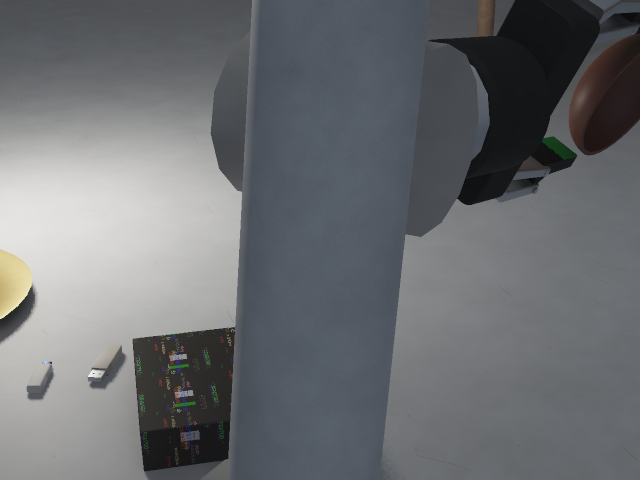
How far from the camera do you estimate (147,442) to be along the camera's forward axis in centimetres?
68.6

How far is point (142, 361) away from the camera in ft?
2.522

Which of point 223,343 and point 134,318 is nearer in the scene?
point 223,343

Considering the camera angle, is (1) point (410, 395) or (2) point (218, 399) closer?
(2) point (218, 399)

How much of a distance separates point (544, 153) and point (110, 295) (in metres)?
0.489

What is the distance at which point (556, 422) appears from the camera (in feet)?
2.449

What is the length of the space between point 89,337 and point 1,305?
0.100 m

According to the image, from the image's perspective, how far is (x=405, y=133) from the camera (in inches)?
13.97

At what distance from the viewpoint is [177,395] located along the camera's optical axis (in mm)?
724

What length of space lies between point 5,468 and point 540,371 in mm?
435

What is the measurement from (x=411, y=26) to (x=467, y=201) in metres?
0.237

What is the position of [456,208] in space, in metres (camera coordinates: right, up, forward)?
(0.163, 0.038, 1.145)

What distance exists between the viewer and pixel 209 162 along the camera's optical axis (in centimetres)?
130.2

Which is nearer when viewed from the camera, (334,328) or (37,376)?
(334,328)

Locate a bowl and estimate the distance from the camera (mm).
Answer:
(614,102), 672 mm

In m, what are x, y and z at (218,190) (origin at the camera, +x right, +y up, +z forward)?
(-0.128, 0.062, 1.206)

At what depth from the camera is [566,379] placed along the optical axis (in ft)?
2.632

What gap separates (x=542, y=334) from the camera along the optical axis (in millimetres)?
871
